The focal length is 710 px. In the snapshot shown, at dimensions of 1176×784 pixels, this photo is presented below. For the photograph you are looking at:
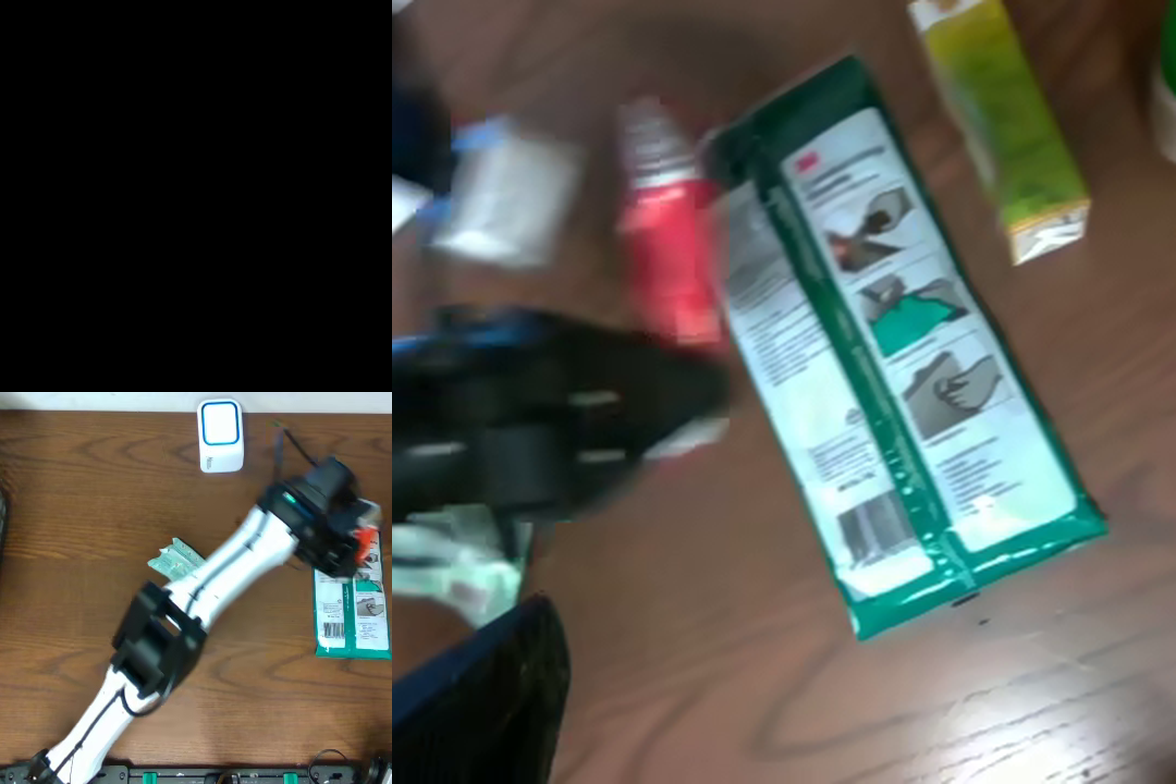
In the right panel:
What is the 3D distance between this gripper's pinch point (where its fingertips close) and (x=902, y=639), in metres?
0.300

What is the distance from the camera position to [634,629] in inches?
17.30

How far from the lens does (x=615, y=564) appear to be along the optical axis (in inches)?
17.63

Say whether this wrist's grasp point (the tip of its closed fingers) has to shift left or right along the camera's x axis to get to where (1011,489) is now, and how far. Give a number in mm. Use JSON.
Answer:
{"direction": "right", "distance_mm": 103}

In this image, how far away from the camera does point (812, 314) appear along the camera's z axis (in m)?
0.390

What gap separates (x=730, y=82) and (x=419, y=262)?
0.861 ft

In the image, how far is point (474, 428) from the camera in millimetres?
210

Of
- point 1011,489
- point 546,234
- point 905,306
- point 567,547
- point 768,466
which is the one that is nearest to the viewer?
point 546,234

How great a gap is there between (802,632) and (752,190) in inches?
9.99

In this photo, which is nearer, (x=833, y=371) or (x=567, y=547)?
(x=833, y=371)

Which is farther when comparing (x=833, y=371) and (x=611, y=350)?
(x=833, y=371)

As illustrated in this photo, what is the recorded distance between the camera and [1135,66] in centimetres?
34.0

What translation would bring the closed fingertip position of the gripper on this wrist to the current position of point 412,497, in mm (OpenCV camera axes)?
(-114, -5, 116)

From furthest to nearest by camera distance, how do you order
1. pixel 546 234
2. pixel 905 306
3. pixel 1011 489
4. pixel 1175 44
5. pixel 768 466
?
1. pixel 768 466
2. pixel 905 306
3. pixel 1011 489
4. pixel 1175 44
5. pixel 546 234

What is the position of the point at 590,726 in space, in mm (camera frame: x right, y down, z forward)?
(-117, 205, 448)

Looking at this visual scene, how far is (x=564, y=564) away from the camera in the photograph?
46.3 centimetres

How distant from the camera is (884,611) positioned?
1.192ft

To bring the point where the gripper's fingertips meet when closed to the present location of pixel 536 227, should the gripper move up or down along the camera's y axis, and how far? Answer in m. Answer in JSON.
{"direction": "up", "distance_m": 0.083}

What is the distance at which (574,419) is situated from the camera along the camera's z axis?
0.703ft

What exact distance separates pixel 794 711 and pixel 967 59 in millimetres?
350

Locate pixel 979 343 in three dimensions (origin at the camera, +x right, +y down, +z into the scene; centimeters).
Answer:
(10.0, -2.5, 35.3)

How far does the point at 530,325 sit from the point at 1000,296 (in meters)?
0.234

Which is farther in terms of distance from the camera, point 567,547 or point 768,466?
point 567,547

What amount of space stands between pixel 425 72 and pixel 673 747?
0.497 meters

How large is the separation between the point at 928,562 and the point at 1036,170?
0.196 metres

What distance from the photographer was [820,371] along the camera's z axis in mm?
386

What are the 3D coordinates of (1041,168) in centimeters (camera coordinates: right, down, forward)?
(11.5, -9.9, 30.2)
